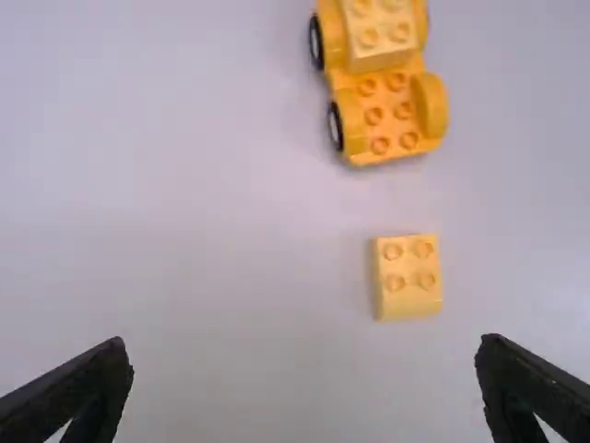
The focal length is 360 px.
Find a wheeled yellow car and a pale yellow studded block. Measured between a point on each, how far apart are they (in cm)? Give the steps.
Wheeled yellow car: at (388, 110), depth ~ 18.9 cm
Pale yellow studded block: at (408, 285), depth ~ 19.3 cm
Gap across the image ~ 9.4 cm
Depth gap = 19.3 - 18.9 = 0.4 cm
Total distance = sqrt(gap across the image**2 + depth gap**2) = sqrt(9.4**2 + 0.4**2) = 9.4 cm
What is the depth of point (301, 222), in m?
0.212
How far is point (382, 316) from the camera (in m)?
0.201
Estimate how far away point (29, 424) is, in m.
0.061
